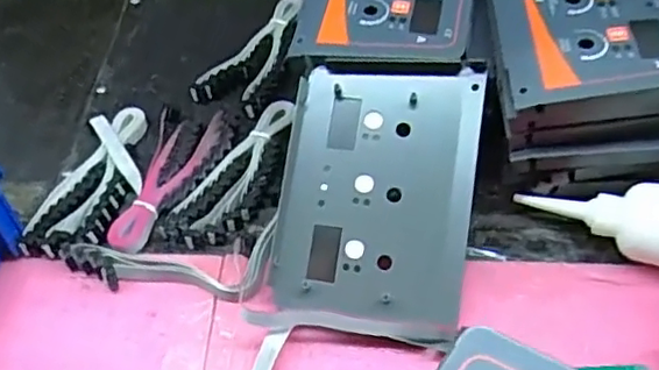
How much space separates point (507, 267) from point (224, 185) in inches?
8.77

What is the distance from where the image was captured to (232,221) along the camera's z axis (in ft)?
1.75

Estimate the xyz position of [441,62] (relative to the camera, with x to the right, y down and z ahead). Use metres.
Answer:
(0.080, -0.088, 0.501)

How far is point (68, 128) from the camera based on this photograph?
2.050ft

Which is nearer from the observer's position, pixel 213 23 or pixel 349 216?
pixel 349 216

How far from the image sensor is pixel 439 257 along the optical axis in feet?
1.56

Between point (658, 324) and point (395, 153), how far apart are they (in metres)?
0.20

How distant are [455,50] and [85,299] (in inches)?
12.56

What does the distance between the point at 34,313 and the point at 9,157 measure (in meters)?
0.17

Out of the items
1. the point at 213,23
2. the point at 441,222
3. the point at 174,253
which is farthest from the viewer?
the point at 213,23

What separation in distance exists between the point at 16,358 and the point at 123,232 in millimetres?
113

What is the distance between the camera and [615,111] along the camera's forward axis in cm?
46.3

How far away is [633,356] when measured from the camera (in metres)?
0.44

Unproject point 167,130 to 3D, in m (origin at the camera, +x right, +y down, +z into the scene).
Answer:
(-0.139, -0.046, 0.600)

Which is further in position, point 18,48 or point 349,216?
point 18,48

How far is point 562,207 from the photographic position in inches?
20.09

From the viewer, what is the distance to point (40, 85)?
0.66 m

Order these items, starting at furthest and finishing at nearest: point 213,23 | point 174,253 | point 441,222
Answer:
point 213,23 → point 174,253 → point 441,222

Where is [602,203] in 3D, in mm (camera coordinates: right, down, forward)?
(194, 13, 498)

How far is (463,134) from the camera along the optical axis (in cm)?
48.8

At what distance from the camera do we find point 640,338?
450mm

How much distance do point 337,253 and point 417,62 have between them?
0.487ft

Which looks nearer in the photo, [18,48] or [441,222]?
[441,222]
